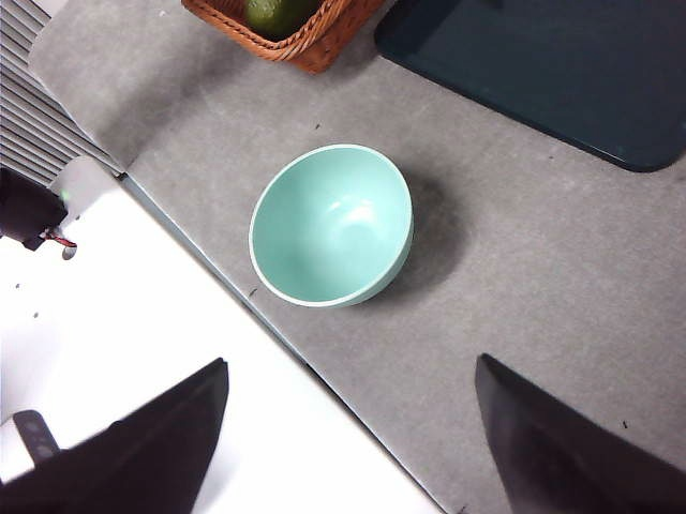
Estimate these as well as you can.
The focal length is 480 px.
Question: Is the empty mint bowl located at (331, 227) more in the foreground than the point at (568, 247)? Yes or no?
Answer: No

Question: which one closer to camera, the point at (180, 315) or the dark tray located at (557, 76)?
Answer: dark tray located at (557, 76)

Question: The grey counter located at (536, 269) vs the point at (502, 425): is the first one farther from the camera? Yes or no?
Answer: Yes

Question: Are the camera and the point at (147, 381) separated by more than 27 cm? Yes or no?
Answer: Yes

